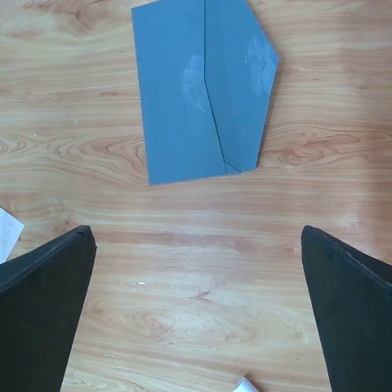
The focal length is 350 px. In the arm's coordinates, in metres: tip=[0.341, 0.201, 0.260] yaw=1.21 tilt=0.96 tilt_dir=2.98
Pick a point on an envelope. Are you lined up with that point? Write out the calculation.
Envelope: at (201, 90)
Going straight down, the gripper lands at: (256, 223)
Gap right in the image ≈ -0.058 m
Gap up in the image ≈ 0.152 m
Image right, in the arm's axes = (cos(yaw), sin(yaw)) = (cos(1.21), sin(1.21)) = (0.353, 0.936)
Image up, in the arm's axes = (-sin(yaw), cos(yaw)) = (-0.936, 0.353)
Move = gap right · image right + gap up · image up = -0.058 · (0.353, 0.936) + 0.152 · (-0.936, 0.353) = (-0.163, -0.001) m
Goal = tip + move = (0.341, 0.201) + (-0.163, -0.001) = (0.178, 0.200) m
Distance to move = √((-0.163)² + (-0.001)²) = 0.163 m
Lined up (within 0.02 m)? 0.163 ≥ 0.02, so no
